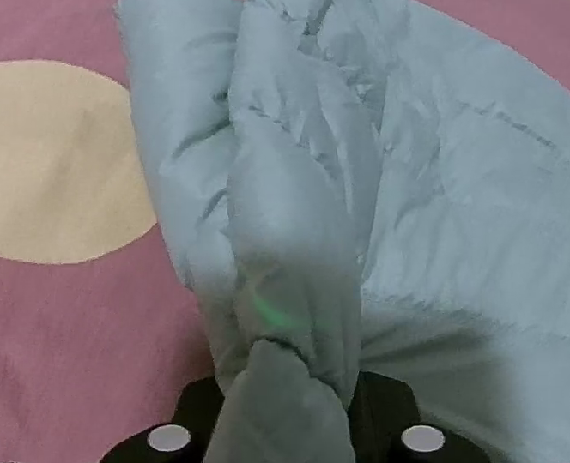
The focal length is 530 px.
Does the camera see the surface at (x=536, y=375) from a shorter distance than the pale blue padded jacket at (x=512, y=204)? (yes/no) Yes
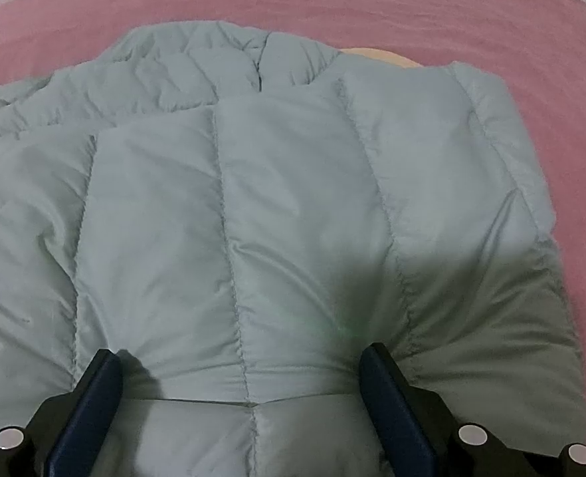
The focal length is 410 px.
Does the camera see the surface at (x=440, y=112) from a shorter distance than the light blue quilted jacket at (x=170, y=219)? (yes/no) No
